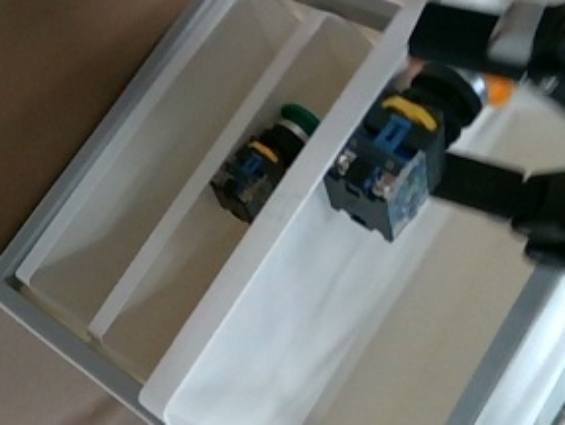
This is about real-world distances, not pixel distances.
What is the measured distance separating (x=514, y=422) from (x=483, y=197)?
0.511ft

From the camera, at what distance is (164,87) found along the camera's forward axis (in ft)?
1.635

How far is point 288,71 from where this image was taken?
0.479 metres

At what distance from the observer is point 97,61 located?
46.3 centimetres

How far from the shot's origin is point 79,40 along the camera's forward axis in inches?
17.37

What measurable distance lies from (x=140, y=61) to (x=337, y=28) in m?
0.130

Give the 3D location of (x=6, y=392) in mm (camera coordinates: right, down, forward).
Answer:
(-200, 131, 542)

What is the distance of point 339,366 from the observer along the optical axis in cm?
40.1

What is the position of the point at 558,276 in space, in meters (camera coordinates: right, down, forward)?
(0.129, 0.030, 0.374)

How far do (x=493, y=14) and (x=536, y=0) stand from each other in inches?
0.59

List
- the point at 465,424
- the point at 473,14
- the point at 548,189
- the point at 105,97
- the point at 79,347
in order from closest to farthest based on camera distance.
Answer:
1. the point at 473,14
2. the point at 548,189
3. the point at 465,424
4. the point at 79,347
5. the point at 105,97

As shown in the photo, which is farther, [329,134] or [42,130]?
[42,130]

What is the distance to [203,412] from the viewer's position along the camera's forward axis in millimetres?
305

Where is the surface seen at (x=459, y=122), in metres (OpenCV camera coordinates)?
(0.067, -0.035, 0.297)

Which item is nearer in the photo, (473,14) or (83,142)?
(473,14)

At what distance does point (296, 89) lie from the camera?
49.6 centimetres

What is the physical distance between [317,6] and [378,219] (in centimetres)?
23.9

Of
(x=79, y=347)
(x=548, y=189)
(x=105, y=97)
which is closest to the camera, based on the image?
(x=548, y=189)

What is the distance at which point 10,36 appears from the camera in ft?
1.306

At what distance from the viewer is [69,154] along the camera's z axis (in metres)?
0.481

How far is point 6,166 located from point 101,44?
94 millimetres

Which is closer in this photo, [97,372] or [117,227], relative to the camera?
[97,372]

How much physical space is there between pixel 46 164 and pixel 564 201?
0.994 ft
